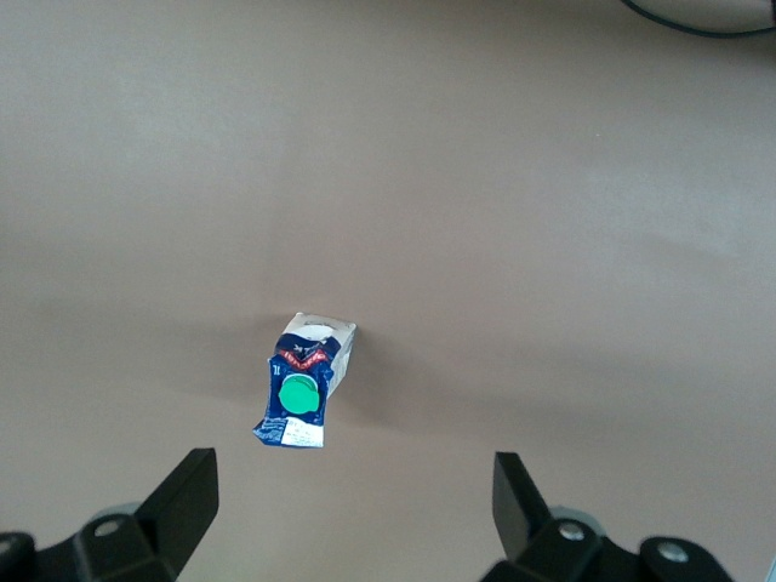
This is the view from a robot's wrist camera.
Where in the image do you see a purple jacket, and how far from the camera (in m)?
not in frame
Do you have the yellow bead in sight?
no
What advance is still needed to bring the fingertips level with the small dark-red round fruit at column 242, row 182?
can't see any small dark-red round fruit
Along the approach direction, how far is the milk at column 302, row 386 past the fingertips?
approx. 0.229 m
